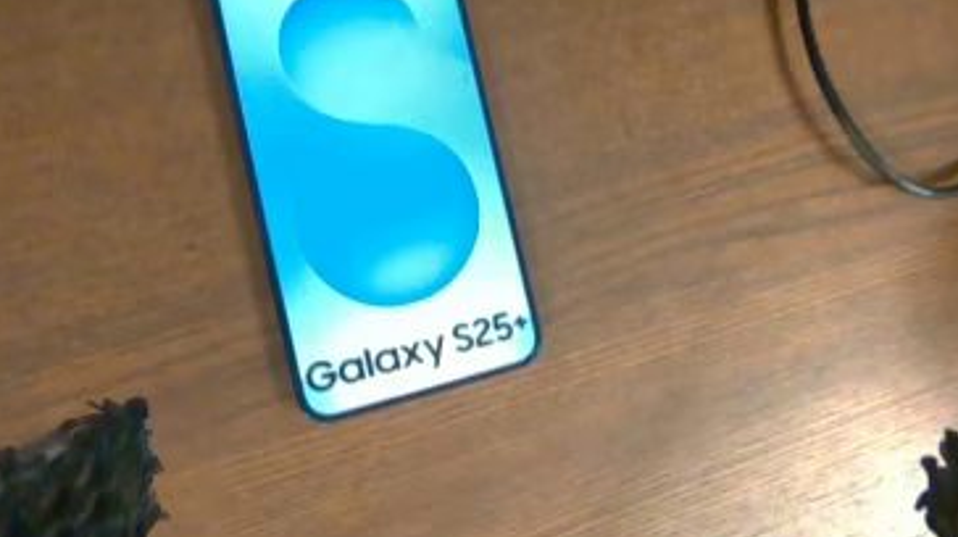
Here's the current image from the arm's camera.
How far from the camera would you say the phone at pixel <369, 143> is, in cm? Approximately 26.7 centimetres.
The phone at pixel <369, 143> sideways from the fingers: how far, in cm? 5.9 centimetres left.
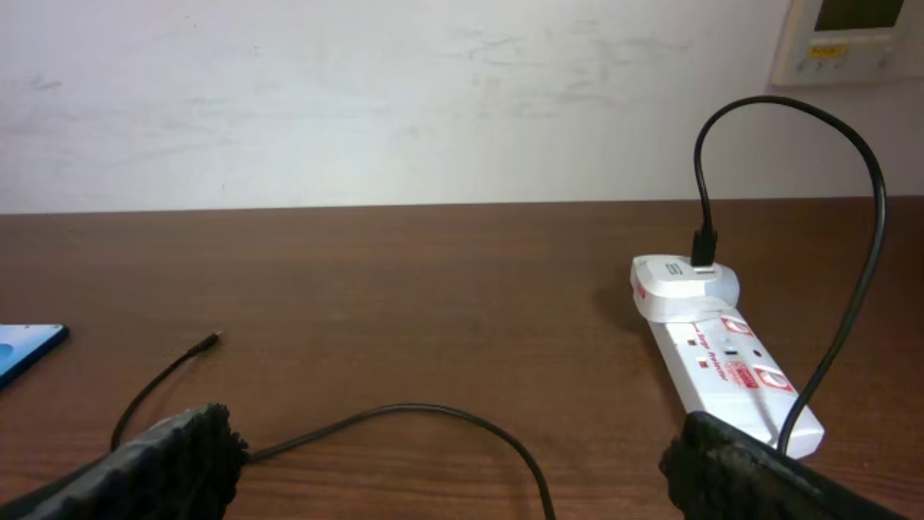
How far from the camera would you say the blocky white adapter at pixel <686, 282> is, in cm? Approximately 33.9 centimetres.
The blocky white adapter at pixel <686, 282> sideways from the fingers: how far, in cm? 16.5 centimetres right.
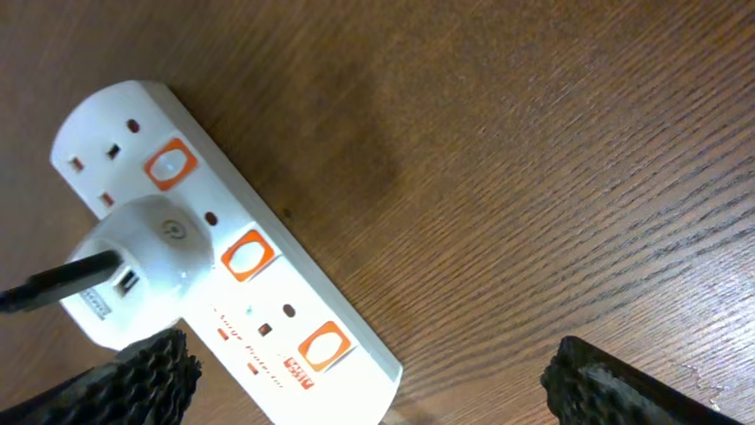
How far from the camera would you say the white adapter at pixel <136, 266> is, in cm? Approximately 15.2 centimetres.
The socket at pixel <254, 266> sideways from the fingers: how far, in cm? 5.7 centimetres left.
